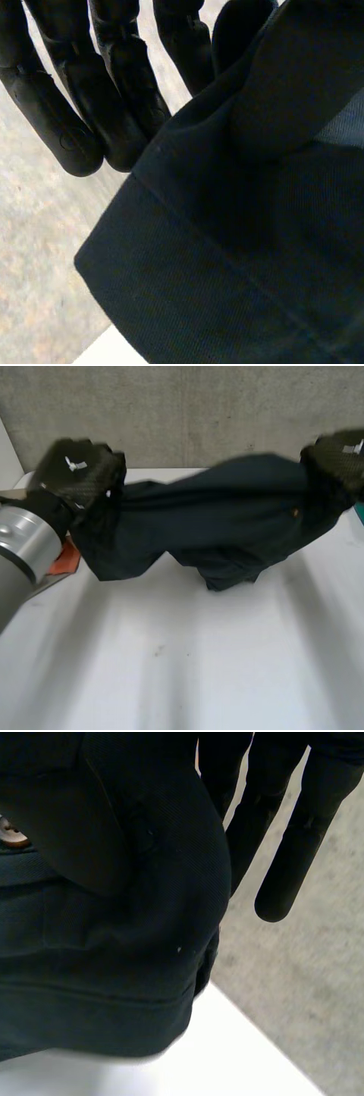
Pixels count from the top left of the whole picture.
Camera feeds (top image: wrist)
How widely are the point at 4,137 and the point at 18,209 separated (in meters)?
0.133

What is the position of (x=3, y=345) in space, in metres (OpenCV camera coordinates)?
(-0.312, 0.286, 0.595)

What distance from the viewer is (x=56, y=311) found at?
0.636 meters

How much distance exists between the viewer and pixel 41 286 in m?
0.627

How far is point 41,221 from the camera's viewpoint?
0.633 metres

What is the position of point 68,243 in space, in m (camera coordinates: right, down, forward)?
(-0.215, 0.116, 0.652)

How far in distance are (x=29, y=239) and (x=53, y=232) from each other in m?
0.043

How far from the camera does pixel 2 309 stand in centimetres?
59.8

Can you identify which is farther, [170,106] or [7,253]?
[170,106]

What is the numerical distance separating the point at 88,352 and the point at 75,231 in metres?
0.224

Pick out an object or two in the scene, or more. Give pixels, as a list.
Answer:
- cloth [307, 254]

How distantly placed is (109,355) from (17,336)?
6.66 inches

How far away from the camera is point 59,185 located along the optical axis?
0.650 m

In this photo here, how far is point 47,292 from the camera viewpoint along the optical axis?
631 millimetres

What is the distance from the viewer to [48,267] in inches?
24.96

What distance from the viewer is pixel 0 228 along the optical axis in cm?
60.3
